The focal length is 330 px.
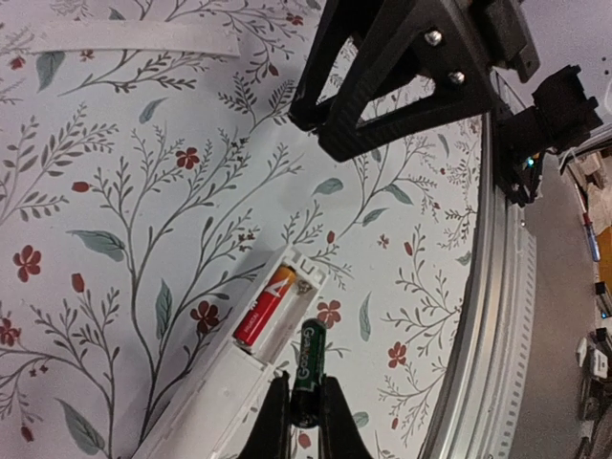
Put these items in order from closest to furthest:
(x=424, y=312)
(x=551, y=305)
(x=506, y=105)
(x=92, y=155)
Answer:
1. (x=92, y=155)
2. (x=424, y=312)
3. (x=551, y=305)
4. (x=506, y=105)

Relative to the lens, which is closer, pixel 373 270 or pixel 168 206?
pixel 168 206

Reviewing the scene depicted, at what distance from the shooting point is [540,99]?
1.022ft

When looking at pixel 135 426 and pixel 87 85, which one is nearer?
pixel 135 426

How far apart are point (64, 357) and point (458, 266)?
0.289m

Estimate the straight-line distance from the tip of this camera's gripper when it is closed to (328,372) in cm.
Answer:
9.3

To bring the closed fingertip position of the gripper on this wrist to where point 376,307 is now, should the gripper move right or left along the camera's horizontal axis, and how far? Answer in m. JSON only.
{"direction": "right", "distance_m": 0.048}

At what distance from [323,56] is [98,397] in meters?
0.196

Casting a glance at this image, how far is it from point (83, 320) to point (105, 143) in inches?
3.69

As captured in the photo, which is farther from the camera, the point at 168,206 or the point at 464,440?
the point at 464,440

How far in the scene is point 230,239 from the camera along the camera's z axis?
0.572 ft

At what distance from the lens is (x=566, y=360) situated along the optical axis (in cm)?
35.0

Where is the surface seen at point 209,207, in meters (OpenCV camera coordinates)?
(-0.051, -0.009, 0.173)

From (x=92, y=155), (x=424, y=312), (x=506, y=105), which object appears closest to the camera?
(x=92, y=155)

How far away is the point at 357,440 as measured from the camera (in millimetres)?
61

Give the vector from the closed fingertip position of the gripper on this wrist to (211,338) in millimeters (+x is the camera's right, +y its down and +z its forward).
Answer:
(-46, 5, 60)

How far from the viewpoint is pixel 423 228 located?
0.829 ft

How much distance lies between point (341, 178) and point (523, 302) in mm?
268

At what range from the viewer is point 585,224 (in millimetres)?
560

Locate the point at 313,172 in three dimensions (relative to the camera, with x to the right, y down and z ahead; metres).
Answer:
(0.007, -0.035, 0.215)

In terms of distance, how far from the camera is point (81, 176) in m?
0.142

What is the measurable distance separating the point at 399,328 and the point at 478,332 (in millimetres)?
103

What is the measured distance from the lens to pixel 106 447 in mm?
111

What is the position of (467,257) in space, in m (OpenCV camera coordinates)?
(0.151, 0.030, 0.274)

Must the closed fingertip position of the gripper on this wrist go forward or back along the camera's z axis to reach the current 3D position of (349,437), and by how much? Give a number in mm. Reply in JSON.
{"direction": "back", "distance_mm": 32}

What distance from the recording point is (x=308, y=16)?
26.8cm

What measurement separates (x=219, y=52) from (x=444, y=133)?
0.238 m
